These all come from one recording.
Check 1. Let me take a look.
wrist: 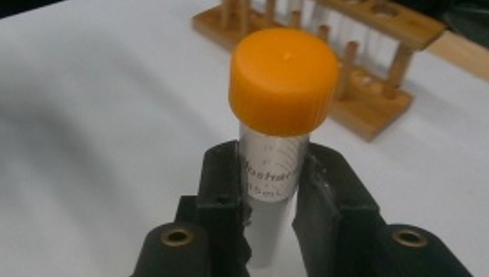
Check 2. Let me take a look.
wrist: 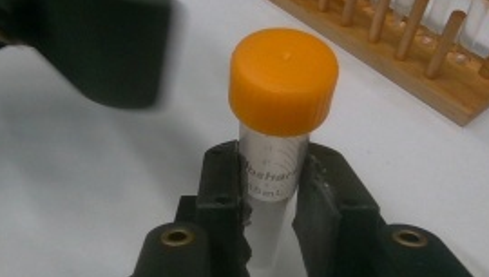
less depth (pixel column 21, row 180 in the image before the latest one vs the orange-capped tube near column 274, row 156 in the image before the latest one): orange-capped tube near column 274, row 156 in the image before the latest one
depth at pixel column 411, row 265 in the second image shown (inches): 2.5
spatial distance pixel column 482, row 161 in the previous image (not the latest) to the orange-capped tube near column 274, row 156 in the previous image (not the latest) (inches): 12.6
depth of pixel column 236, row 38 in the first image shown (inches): 16.3
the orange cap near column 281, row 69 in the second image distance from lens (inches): 2.4
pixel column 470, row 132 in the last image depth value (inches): 11.9
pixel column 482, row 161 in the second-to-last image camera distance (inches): 13.1
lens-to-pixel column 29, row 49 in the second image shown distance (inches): 14.2
